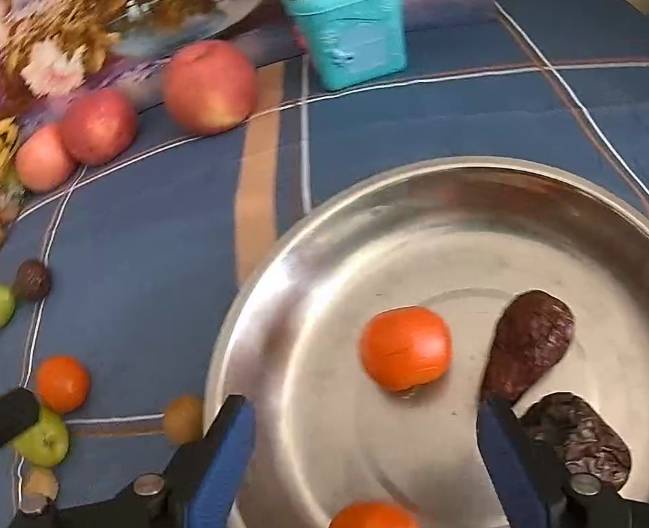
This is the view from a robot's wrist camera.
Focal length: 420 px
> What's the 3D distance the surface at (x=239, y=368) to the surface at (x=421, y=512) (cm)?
10.1
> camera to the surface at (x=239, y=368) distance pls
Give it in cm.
17.9
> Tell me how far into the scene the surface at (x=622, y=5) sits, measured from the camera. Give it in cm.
31.5
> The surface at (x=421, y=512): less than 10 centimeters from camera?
nope
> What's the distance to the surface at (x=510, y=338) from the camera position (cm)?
15.4
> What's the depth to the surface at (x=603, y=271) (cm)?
17.2
